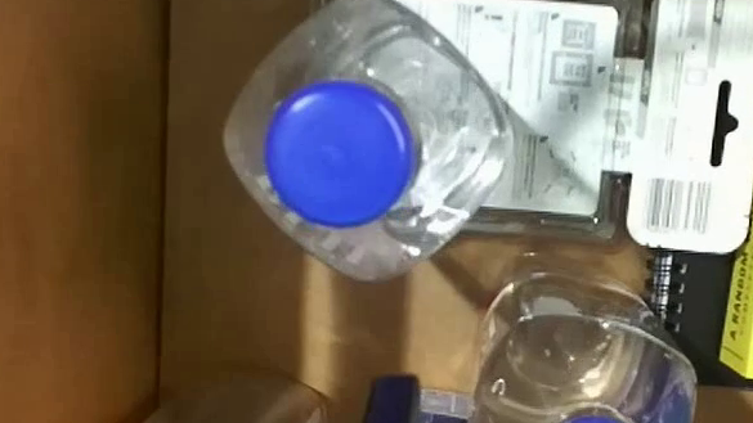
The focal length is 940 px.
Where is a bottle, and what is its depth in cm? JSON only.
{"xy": [371, 129], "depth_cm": 18.6}
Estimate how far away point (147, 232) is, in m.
0.381
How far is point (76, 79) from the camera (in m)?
0.307
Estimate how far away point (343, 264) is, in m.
0.244
